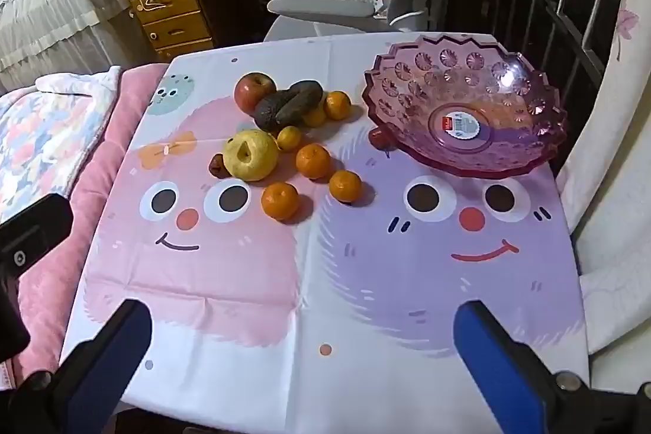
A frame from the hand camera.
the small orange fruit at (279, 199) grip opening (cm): 4.5
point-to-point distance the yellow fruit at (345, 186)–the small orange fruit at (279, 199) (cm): 8.0
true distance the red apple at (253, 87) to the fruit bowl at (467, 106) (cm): 32.1
